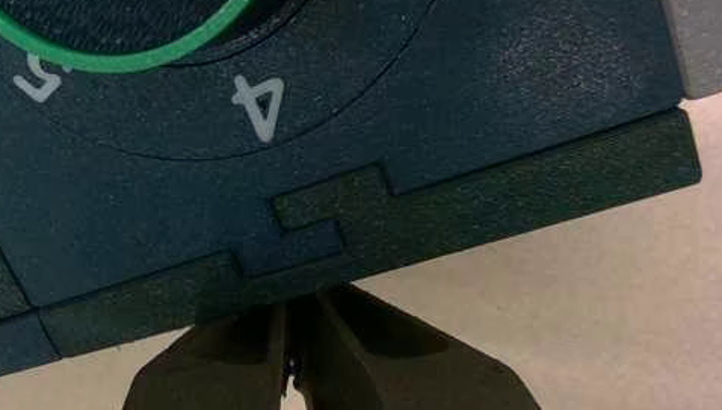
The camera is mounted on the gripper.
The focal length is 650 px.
The image puts the spot at (407, 385) at a depth of 3.3 inches.
The image puts the spot at (174, 162) at a depth of 3.7 inches.
The image puts the spot at (666, 161) at a depth of 3.6 inches.
The image puts the spot at (456, 323) at a depth of 7.9 inches.
The image puts the spot at (384, 185) at a depth of 3.7 inches.
The image puts the spot at (446, 404) at a depth of 3.1 inches.
Measured from the camera, the spot at (363, 109) is 3.5 inches away.
